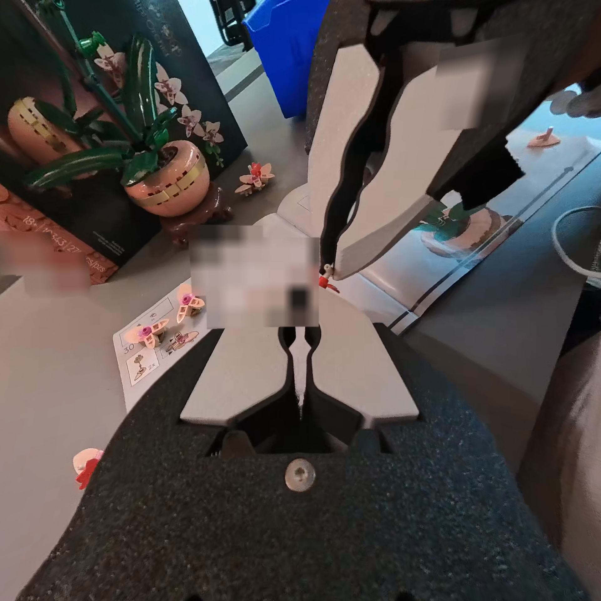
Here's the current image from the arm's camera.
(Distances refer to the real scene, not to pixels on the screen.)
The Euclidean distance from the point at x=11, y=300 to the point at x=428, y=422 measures 505 millimetres.
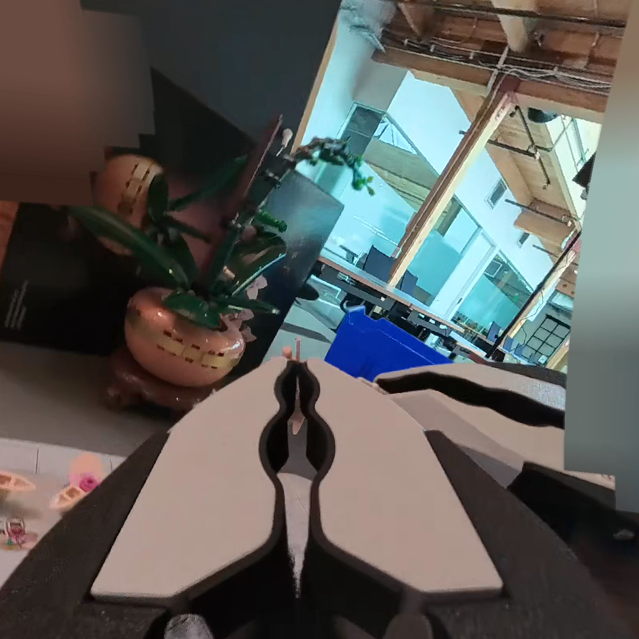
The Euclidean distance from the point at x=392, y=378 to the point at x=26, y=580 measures 133 millimetres.
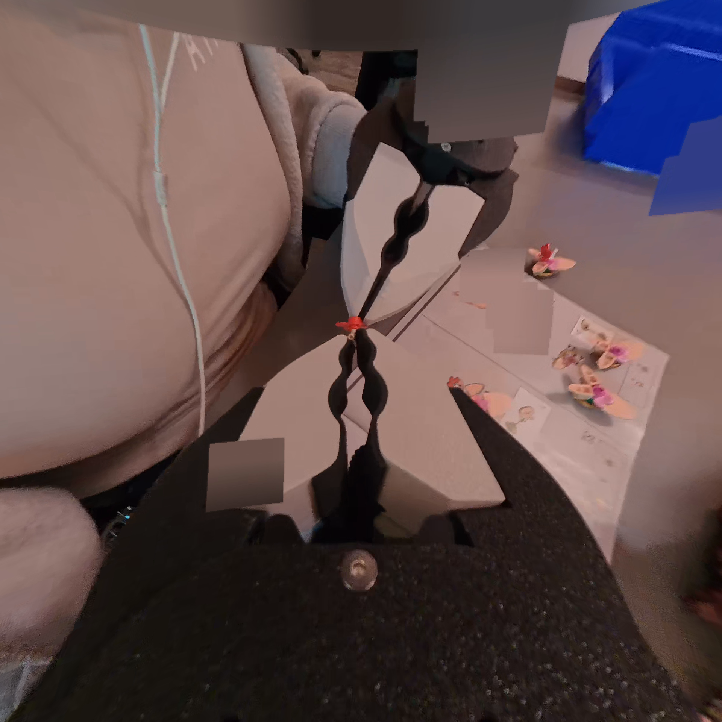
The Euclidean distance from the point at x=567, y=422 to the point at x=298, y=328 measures 198 millimetres.
